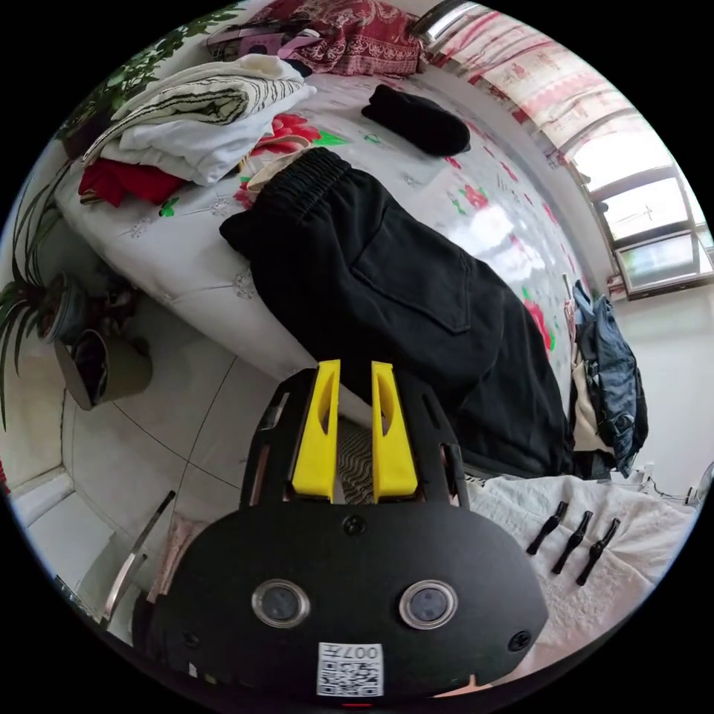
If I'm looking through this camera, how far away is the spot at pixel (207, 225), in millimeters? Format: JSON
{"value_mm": 166}

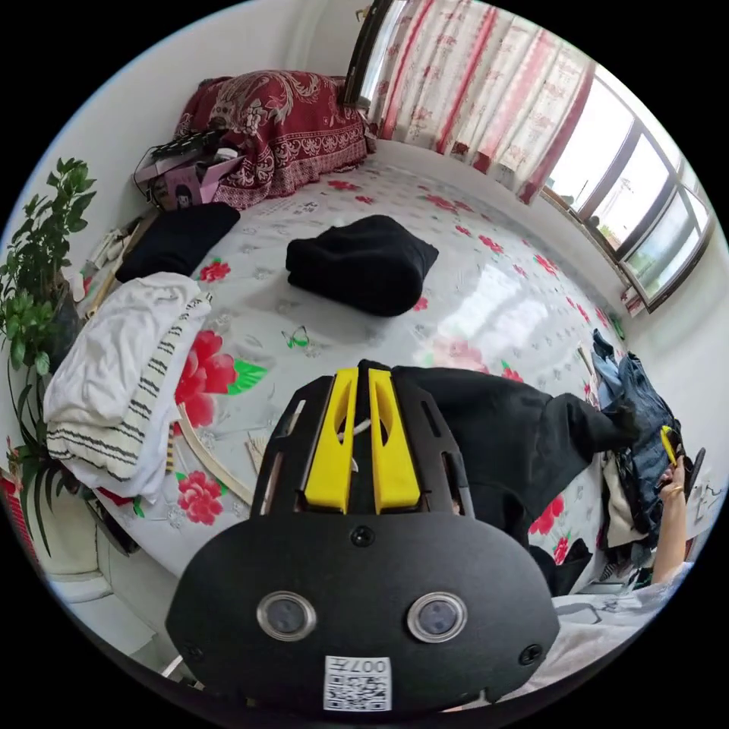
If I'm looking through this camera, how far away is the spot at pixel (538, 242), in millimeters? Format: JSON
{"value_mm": 1050}

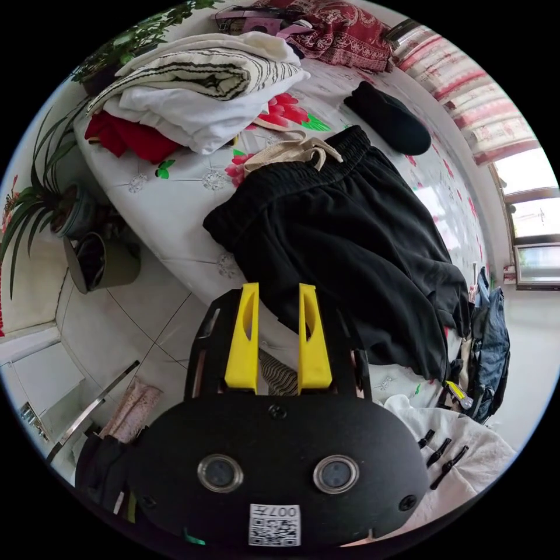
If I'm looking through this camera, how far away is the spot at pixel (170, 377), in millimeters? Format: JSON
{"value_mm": 813}

